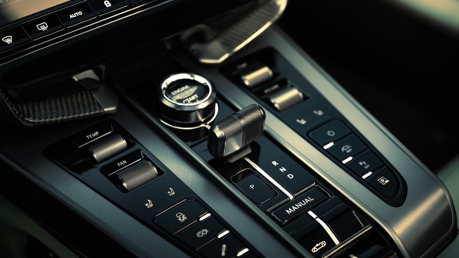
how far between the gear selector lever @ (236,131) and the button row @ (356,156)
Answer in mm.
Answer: 113 millimetres
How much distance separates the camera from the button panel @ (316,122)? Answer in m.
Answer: 0.692 metres
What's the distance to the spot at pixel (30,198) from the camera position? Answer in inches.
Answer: 24.2 inches
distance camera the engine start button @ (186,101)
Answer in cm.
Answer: 66.4 centimetres
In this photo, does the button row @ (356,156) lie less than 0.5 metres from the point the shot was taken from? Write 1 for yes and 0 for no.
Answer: 0
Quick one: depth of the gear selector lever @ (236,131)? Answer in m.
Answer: 0.622 metres
